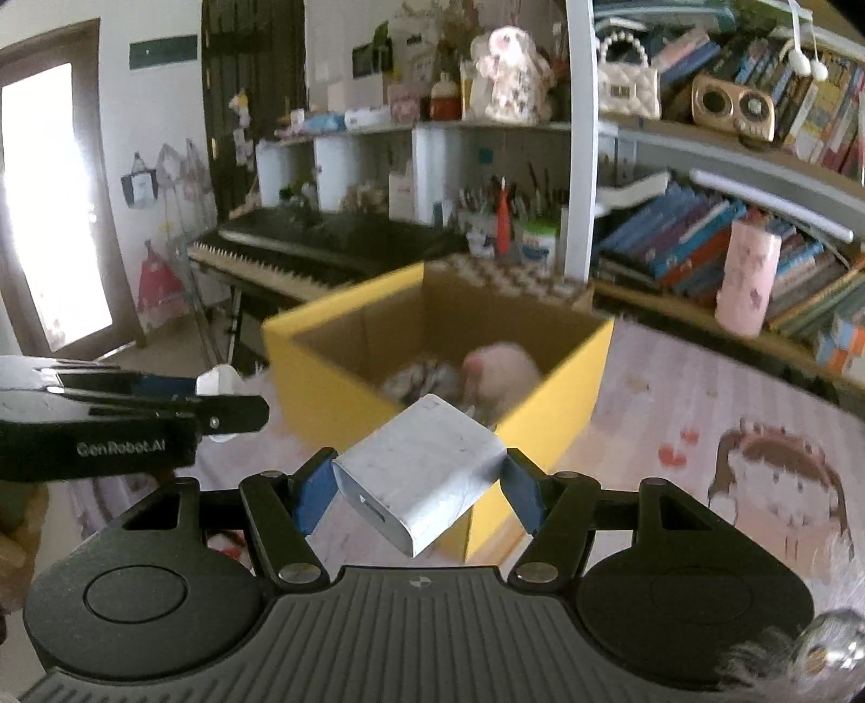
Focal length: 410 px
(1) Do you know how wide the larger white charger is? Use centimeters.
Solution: I'd estimate 4.8 centimeters.
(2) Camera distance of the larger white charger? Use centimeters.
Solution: Around 12.1 centimeters.
